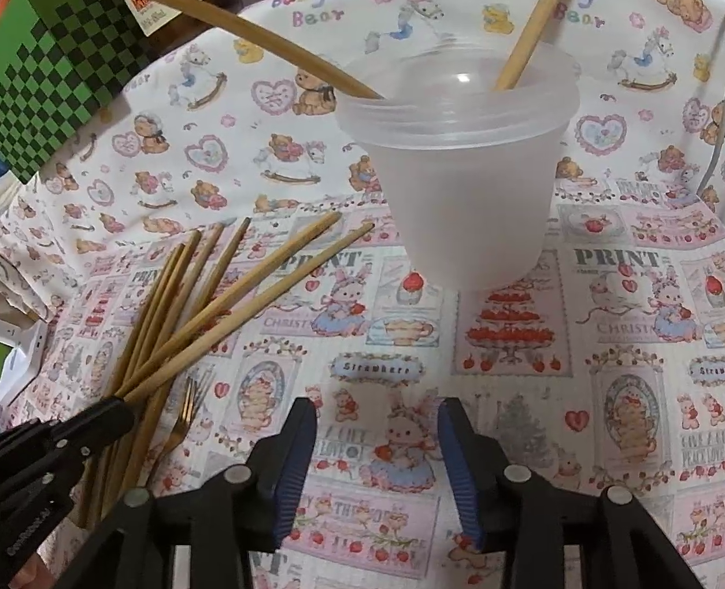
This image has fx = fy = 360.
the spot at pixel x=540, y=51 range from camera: 11.0 centimetres.
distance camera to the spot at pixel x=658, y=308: 12.8 centimetres.
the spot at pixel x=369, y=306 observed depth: 18.1 centimetres.
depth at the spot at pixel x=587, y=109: 15.3 centimetres.
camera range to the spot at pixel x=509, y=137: 9.0 centimetres.
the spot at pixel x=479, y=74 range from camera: 14.7 centimetres.
